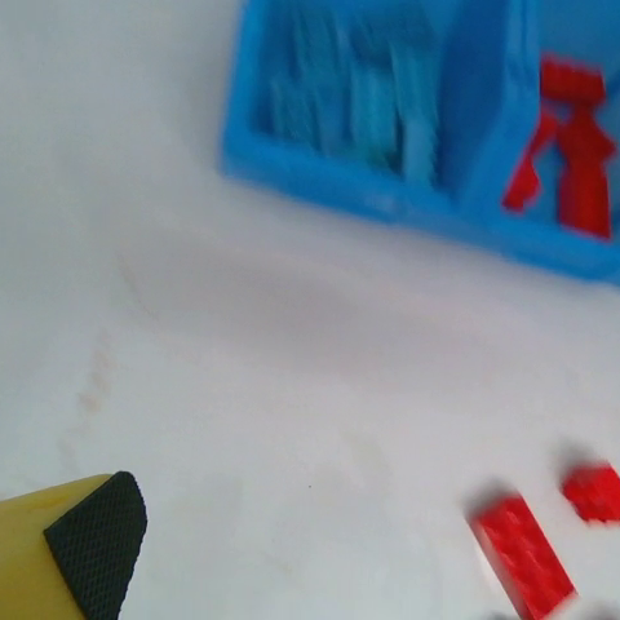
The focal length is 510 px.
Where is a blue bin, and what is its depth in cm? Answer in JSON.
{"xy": [486, 45], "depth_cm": 32.3}
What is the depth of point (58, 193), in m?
0.296
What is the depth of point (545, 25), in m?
0.418
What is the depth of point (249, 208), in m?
0.329
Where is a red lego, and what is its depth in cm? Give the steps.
Location: (528, 568)
Endpoints: (497, 573), (548, 543)
Apparent size = sqrt((548 - 497)^2 + (573 - 543)^2) = 59 px
True size: about 3.4 cm
Depth = focal length * true size / apparent size = 510 * 3.4 / 59 = 29.4 cm
